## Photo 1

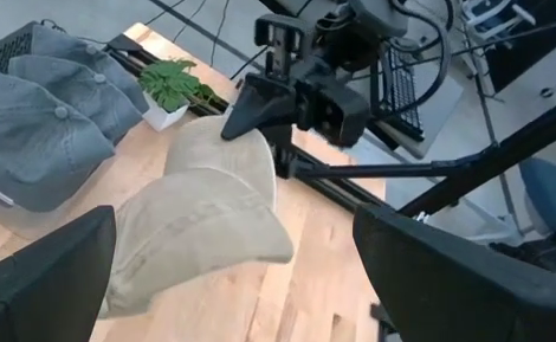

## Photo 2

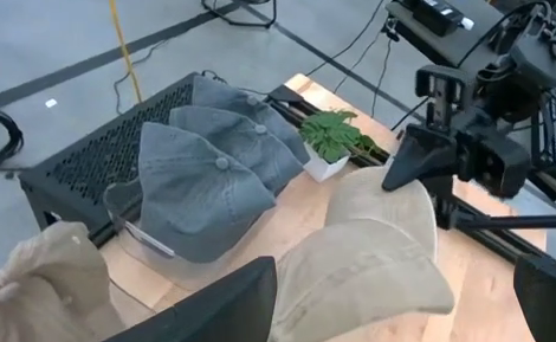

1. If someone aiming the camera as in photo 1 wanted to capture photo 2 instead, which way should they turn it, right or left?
left
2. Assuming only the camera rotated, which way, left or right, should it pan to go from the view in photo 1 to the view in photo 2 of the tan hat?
left
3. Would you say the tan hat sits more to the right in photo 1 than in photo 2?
no
